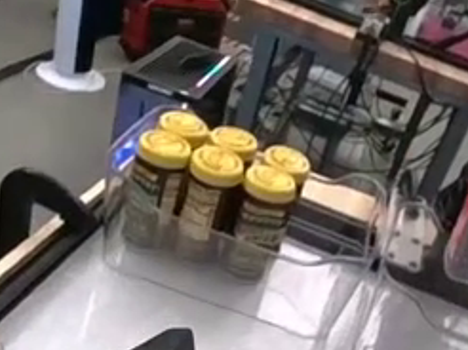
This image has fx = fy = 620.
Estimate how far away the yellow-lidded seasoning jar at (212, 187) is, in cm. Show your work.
True size ≈ 10.6 cm
Opposite edges: (198, 258), (220, 149)
Size in the image = √((220 - 198)² + (258 - 149)²) = 111 px
Depth = focal length × true size / size in the image = 620 × 10.6 / 111 = 59.2 cm
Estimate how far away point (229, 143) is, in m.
0.60
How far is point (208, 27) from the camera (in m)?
3.26
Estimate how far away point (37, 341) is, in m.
0.48
